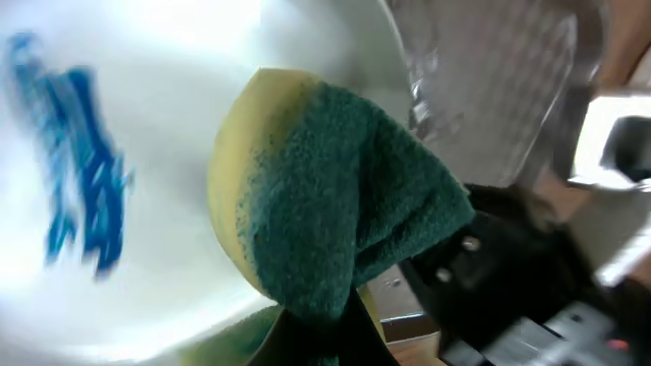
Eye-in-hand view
Find the distance between the scribble at (86, 193) and the camera.
[A] 36.9 centimeters
[B] 22.8 centimeters
[C] 59.7 centimeters
[D] 14.1 centimeters
[D] 14.1 centimeters
Could you estimate how far the spot at (481, 99) is from the camera?
[A] 22.8 centimeters
[B] 45.4 centimeters
[C] 90.5 centimeters
[A] 22.8 centimeters
I want to know how far the scribble at (86, 193) is from the sponge at (326, 202).
[A] 12.5 centimeters
[B] 7.6 centimeters
[C] 33.7 centimeters
[D] 20.6 centimeters
[A] 12.5 centimeters
